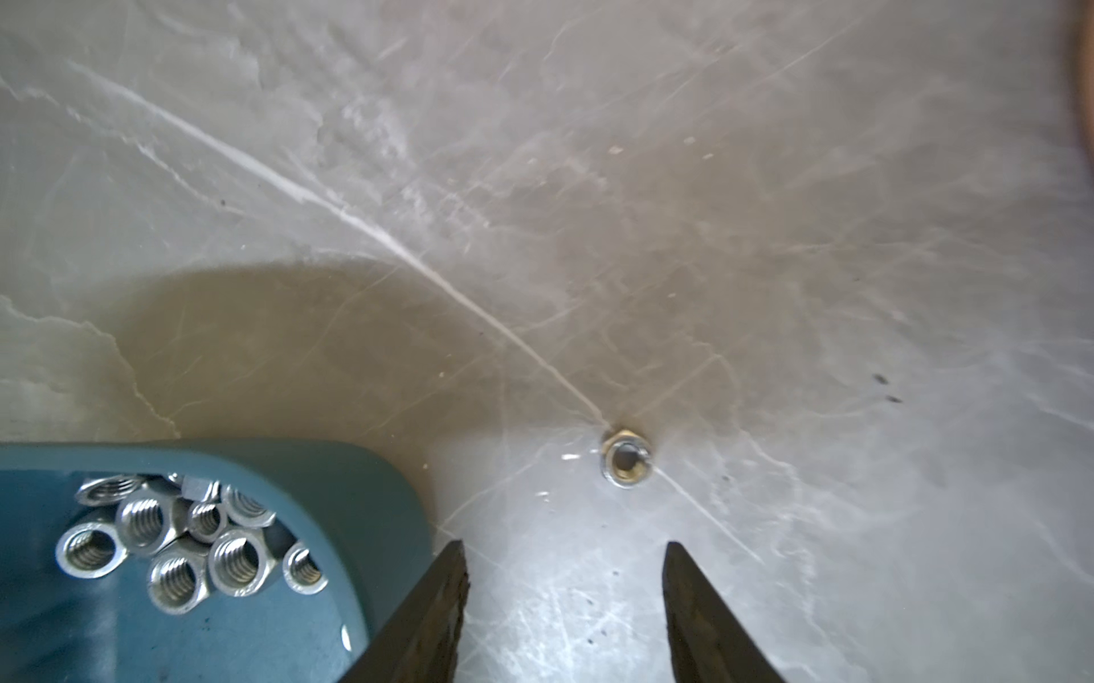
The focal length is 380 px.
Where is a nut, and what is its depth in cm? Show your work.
Location: (150, 518)
Opposite edges: (132, 492), (170, 542)
Span in the image = √((170 - 132)² + (542 - 492)²) = 63 px
Real span ≈ 2.4 cm
Distance = focal length · real span / span in the image = 380 · 2.4 / 63 = 14.5 cm
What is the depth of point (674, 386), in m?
0.153
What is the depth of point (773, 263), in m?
0.152
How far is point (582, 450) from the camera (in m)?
0.154
